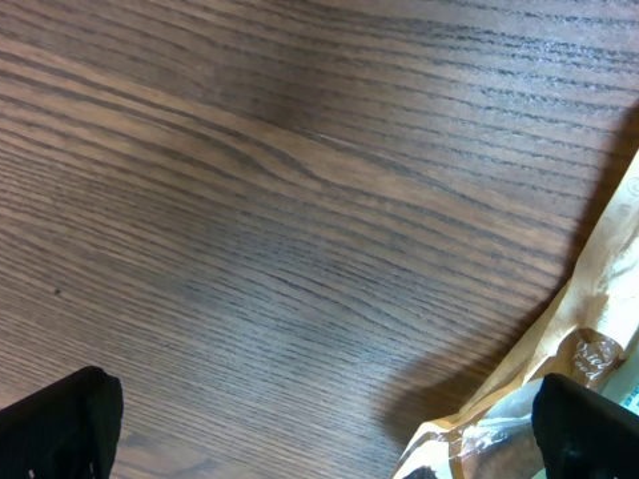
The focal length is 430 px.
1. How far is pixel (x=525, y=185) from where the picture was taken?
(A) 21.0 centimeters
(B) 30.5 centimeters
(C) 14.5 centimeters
(C) 14.5 centimeters
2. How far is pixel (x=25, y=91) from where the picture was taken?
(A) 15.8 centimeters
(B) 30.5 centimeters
(A) 15.8 centimeters
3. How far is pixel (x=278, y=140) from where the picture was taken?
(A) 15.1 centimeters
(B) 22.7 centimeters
(A) 15.1 centimeters
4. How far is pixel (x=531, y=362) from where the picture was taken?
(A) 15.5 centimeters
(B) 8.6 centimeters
(A) 15.5 centimeters
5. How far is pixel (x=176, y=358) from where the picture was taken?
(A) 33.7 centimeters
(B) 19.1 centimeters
(B) 19.1 centimeters
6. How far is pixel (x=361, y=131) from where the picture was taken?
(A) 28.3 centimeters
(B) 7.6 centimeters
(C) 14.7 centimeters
(C) 14.7 centimeters
